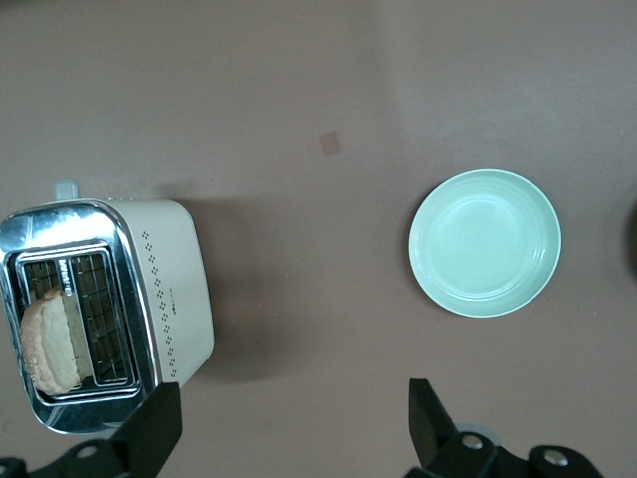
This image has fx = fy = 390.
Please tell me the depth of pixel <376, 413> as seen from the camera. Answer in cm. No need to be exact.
57
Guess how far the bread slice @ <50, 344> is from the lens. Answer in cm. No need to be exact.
37
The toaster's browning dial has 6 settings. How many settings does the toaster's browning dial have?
The toaster's browning dial has 6 settings.
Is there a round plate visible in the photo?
Yes, a round plate is visible.
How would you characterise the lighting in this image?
Rather dim, with soft shadows.
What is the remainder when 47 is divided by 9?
The remainder is 2.
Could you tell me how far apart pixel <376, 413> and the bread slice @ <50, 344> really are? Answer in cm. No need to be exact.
43
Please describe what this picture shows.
The picture shows a white and chrome toaster holding a piece of bread, with a pale green plate to its right on a plain surface and dark gripper fingers at the bottom edge.
